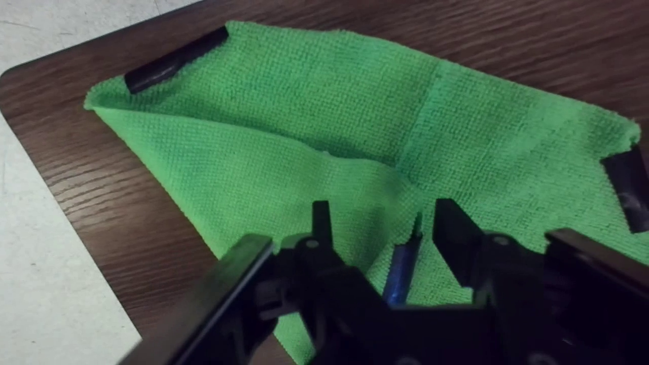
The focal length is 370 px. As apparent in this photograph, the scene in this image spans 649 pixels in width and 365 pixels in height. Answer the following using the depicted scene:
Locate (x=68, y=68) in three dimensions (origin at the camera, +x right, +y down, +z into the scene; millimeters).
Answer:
(-120, -54, 175)

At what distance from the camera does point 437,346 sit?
0.082 meters

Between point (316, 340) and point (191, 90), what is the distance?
12.3 centimetres

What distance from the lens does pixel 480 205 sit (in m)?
0.176

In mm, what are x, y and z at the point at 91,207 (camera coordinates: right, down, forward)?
(-125, 13, 199)

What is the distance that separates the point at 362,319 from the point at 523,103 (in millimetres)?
126

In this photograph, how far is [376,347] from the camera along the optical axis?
0.072 m

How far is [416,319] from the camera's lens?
3.50 inches

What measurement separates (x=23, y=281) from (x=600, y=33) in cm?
145.0

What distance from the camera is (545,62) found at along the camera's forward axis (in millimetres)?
162

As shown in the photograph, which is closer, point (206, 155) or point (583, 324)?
point (583, 324)

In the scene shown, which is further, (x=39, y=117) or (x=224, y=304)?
(x=39, y=117)

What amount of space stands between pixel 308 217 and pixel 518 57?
119 millimetres

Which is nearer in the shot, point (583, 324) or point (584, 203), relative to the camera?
point (583, 324)

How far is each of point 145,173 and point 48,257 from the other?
1.162 m

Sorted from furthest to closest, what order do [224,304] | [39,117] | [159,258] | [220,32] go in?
[159,258] → [39,117] → [220,32] → [224,304]

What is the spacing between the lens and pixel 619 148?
0.160 meters

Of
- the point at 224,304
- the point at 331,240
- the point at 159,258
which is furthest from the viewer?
the point at 159,258

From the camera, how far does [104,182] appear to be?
0.194m

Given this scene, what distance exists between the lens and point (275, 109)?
0.578ft

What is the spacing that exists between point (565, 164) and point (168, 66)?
18.0 centimetres

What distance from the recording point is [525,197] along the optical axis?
0.171 metres

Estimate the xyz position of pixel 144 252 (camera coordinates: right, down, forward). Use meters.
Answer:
(-0.101, 0.039, 0.209)
